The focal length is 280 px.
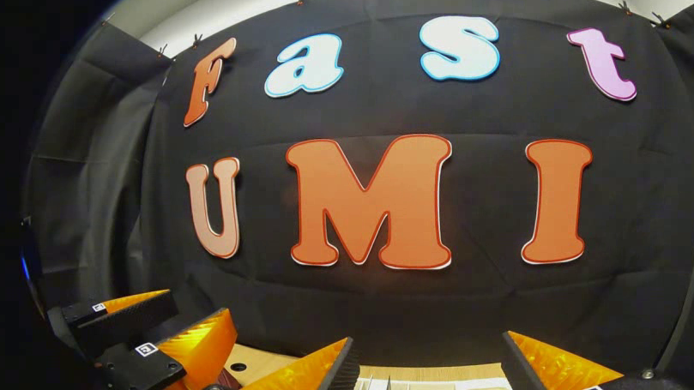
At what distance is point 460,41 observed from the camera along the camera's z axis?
175mm

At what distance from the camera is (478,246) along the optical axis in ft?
0.547

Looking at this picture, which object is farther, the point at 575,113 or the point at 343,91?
the point at 343,91

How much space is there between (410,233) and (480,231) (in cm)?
4.7

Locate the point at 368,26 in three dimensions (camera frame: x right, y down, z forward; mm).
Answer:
(7, -169, 206)

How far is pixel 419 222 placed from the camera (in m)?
0.177

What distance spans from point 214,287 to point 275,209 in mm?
136

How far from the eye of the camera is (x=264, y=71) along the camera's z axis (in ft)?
0.787

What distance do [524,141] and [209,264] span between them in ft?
0.995

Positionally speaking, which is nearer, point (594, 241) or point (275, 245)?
point (594, 241)

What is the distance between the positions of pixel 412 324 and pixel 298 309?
9.8 cm

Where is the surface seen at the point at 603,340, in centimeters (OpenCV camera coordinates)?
(22.0, 13.9, 13.7)

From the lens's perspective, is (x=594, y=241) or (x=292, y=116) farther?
(x=292, y=116)

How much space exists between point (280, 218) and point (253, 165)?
5.7 centimetres

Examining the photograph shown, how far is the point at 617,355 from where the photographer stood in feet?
0.416

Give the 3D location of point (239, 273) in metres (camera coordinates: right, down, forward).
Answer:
(-0.104, 0.076, 0.242)

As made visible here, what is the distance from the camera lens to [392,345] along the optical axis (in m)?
0.199

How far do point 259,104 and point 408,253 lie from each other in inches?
7.51

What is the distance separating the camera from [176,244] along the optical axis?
0.945 feet

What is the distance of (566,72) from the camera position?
14.5cm

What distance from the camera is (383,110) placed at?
190 millimetres
